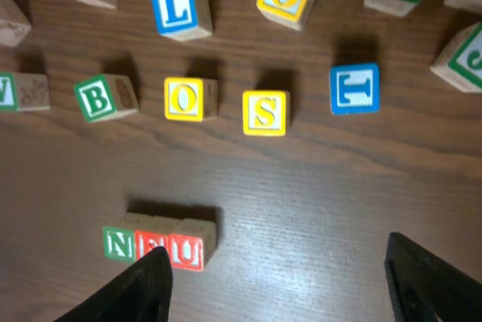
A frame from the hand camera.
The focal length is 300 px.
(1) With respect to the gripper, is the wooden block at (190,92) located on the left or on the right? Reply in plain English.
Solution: Left.
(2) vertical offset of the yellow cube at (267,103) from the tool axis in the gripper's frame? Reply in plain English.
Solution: It's 1.9cm up.
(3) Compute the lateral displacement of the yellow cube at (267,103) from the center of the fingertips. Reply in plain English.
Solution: Approximately 0.2cm left.
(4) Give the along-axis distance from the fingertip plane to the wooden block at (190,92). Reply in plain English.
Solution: 13.8cm.
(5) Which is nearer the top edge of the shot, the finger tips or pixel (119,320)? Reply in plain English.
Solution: The finger tips are closer to the top edge than pixel (119,320).
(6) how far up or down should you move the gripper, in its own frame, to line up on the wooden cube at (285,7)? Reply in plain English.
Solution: Shift 7.9cm up.
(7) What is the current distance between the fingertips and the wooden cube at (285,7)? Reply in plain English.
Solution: It's 16.0cm.
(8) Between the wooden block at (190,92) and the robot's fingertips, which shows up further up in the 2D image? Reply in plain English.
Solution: The wooden block at (190,92) is further up in the 2D image.
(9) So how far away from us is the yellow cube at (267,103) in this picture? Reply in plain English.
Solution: The yellow cube at (267,103) sits about 20.3cm away.
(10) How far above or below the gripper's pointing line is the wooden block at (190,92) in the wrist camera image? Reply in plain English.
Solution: A correction of 2.4cm up.
